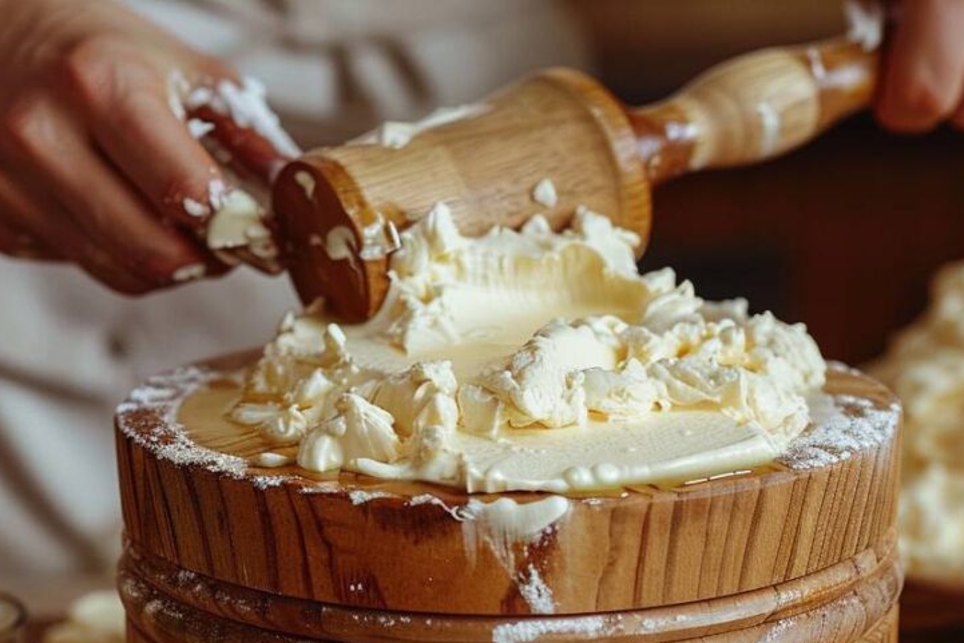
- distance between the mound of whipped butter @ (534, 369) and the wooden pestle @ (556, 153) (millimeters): 148
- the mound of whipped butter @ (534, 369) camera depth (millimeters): 786
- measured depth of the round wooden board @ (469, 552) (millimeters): 750
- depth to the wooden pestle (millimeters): 908
